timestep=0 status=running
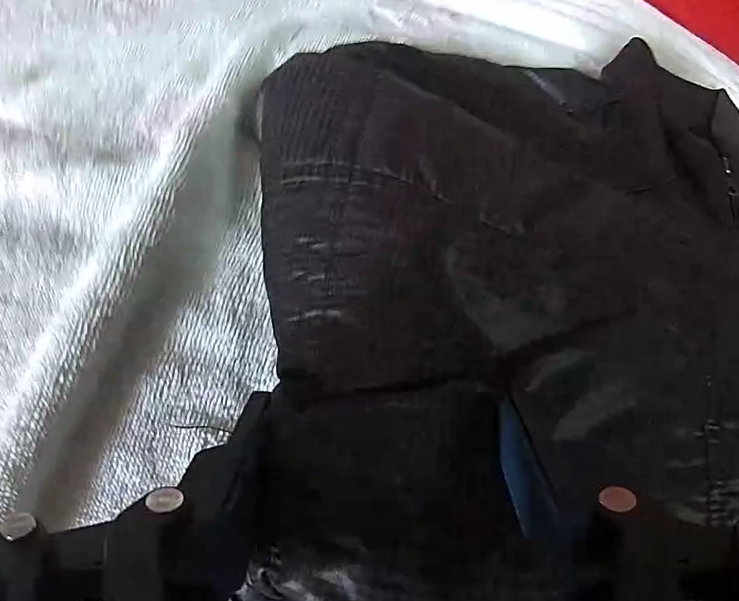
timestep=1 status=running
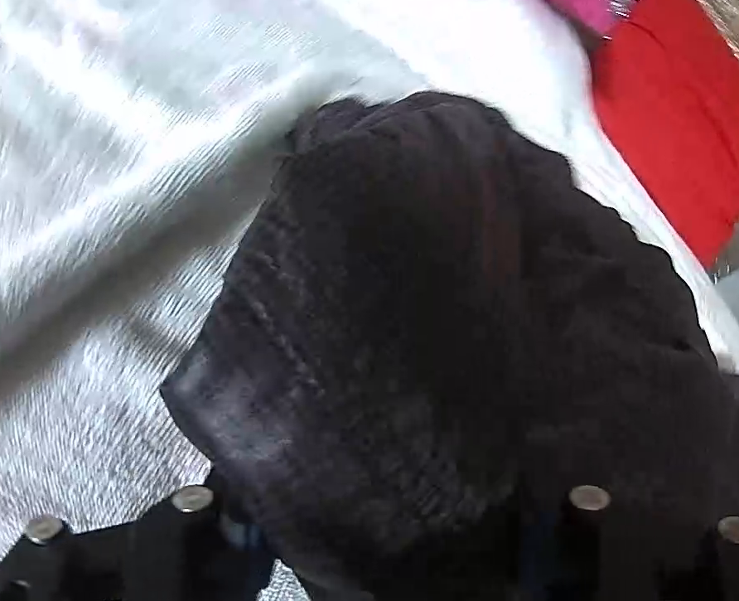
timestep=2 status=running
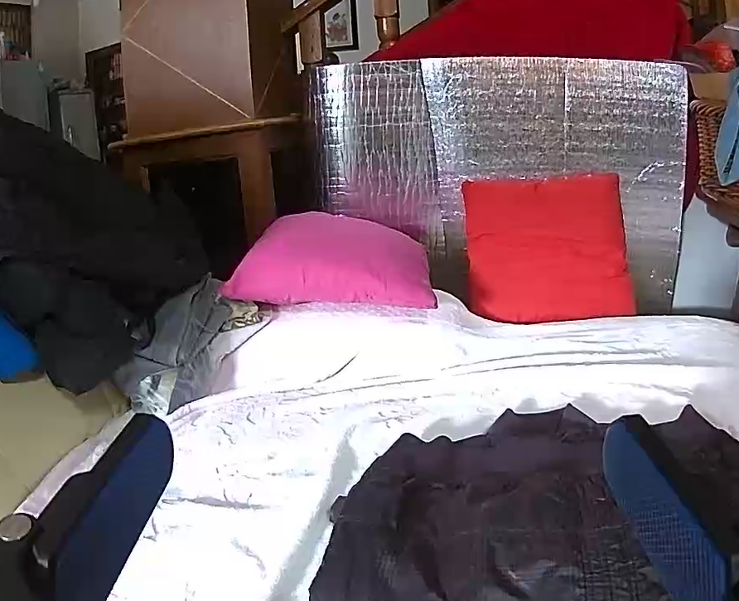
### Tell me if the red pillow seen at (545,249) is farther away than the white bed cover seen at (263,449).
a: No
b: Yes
b

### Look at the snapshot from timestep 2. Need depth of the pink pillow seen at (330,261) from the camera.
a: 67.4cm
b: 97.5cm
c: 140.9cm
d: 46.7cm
b

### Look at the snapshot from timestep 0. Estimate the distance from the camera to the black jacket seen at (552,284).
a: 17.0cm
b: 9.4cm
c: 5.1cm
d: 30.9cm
a

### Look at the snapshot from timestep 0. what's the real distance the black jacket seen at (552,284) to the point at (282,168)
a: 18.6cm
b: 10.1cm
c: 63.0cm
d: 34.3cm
b

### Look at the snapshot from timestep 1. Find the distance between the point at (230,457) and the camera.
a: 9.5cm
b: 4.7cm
a

